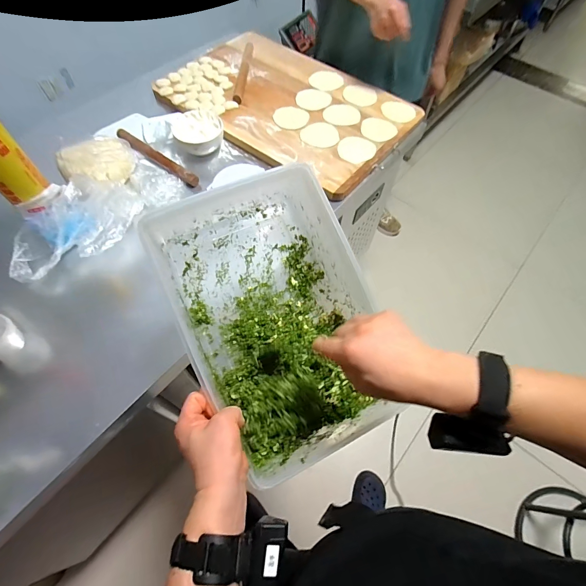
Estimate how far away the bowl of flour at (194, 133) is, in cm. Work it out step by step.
Edge pixels: (171, 132), (223, 132)
True span ≈ 13.2 cm
Span in pixels = 223 - 171 = 52 px
Focal length ≈ 340 px
Depth = focal length × true span / span in pixels = 340 × 13.2 / 52 = 86.3 cm
